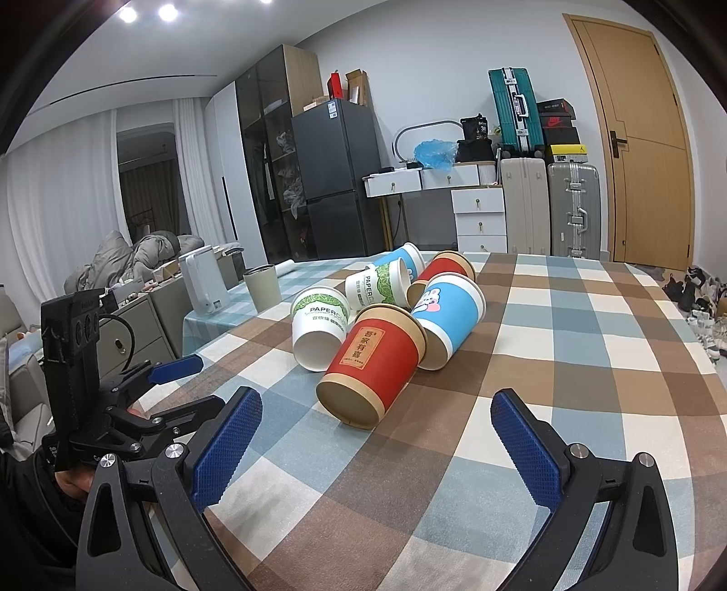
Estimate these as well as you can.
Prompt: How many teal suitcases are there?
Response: There is one teal suitcase.

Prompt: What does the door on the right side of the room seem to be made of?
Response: The door seems to be made of wood.

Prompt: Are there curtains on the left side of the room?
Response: Yes, there are pale curtains hanging on the left side of the room.

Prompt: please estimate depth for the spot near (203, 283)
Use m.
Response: Roughly 0.869 metres

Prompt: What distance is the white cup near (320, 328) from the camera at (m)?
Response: Roughly 0.271 metres

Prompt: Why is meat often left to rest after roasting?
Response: Resting lets the juices settle back through the meat, so less runs out when it is carved.

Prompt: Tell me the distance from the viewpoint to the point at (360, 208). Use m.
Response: Roughly 2.229 metres

